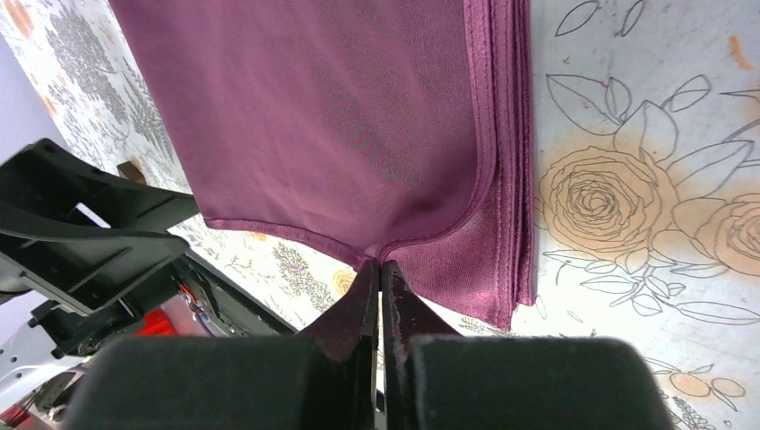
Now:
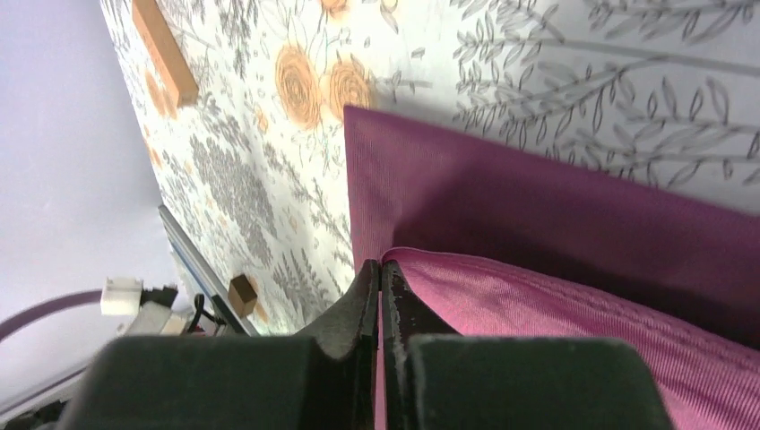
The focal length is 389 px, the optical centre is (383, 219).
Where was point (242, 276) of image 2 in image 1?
[128, 162]
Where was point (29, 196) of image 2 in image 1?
out of view
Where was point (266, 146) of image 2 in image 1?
out of view
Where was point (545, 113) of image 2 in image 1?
out of view
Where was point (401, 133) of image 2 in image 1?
out of view
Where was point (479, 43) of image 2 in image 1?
out of view
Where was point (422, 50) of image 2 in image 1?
out of view
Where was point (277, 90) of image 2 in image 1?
out of view
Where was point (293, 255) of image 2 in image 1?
[126, 77]
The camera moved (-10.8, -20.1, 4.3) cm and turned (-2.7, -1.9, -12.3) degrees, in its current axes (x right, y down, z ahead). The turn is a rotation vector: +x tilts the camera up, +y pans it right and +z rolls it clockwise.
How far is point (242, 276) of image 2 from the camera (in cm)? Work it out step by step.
Same point in image 1: (128, 162)
Lens distortion: small
Corrected for the turn = (128, 162) rotated by (2.7, 1.9, 12.3) degrees = (163, 93)
Disparity in y = 93 - 276 = -183 px
Pixels from centre = 93 - 219 = -126 px
Depth = (focal length × move down - pixels from centre × move ahead) / disparity = (389 × (-20.1) - (-126) × 4.3) / (-183) = (-7818.9 - (-541.8)) / (-183) = -7277.1 / (-183) = 39.8 cm
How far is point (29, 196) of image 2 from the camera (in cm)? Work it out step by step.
Same point in image 1: out of view, so can't triangulate
Depth by eye ≈ 50.7 cm
